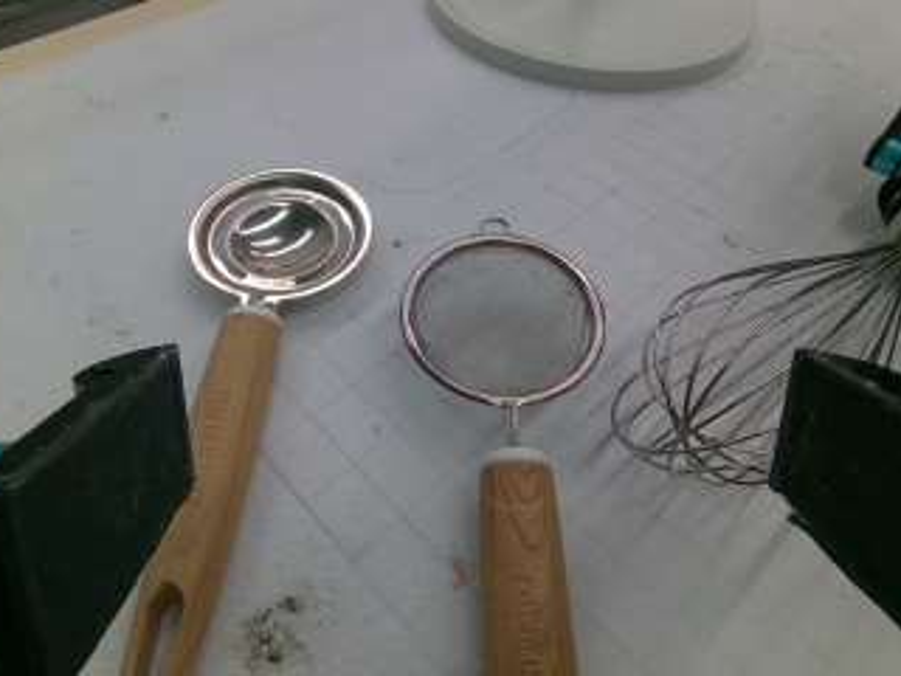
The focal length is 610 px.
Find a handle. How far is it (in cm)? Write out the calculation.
Location: (525, 581)
Edge pixels: (483, 566), (564, 559)
Apparent size = √((564 - 483)² + (566 - 559)²) = 81 px
Actual size ≈ 2.1 cm
Distance = focal length · actual size / apparent size = 610 · 2.1 / 81 = 15.8 cm
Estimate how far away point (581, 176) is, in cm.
29.2
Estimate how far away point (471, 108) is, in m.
0.325
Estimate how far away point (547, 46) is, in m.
0.343
